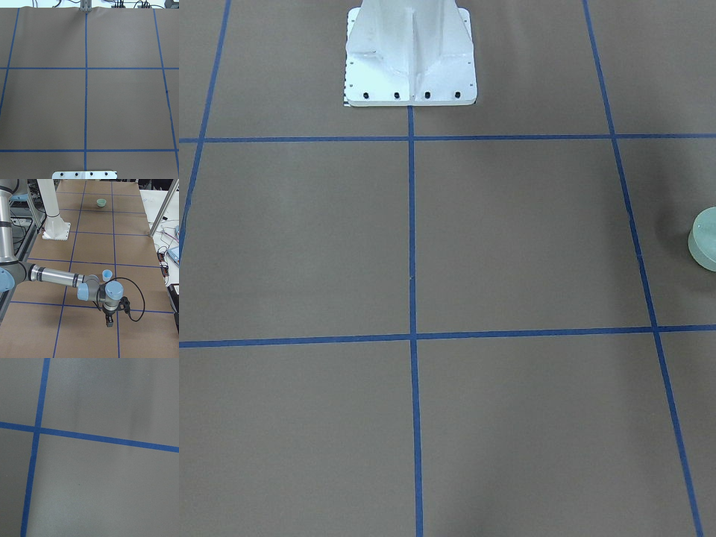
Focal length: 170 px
I need to know if the spot at pixel (59, 467) is closer than 73 cm to the camera.
Answer: yep
quick q: the spot at pixel (63, 441) under 14 cm from the cam?
Answer: nope
Could you tell me how far apart the spot at pixel (65, 387) and the tape crossing @ (36, 429) really are? In centimeters, please. A rough figure will do.
Answer: 9 cm
Estimate the camera's range to the tape crossing @ (36, 429). In centimeters, please. A rough figure will do.
Answer: 29 cm
Let me check the distance from the spot at pixel (132, 507) to the spot at pixel (22, 408). In centimeters, please. A rough figure will do.
Answer: 26 cm
Estimate depth: the spot at pixel (152, 499). In centimeters, please. A rough figure will do.
Answer: 32 cm
